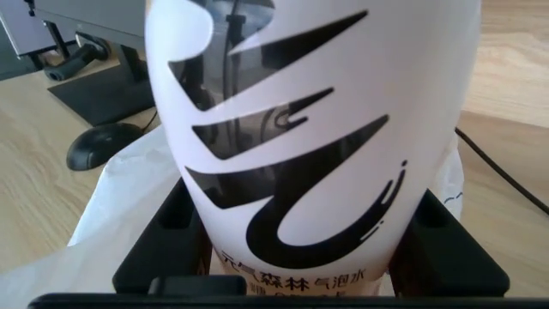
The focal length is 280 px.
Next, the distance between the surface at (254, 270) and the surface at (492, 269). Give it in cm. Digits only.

5.9

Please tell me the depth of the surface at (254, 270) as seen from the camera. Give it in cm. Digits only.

7.6

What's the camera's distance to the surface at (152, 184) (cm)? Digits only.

17.1

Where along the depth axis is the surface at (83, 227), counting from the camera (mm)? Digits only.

149

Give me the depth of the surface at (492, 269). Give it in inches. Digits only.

2.6

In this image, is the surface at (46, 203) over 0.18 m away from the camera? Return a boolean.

true

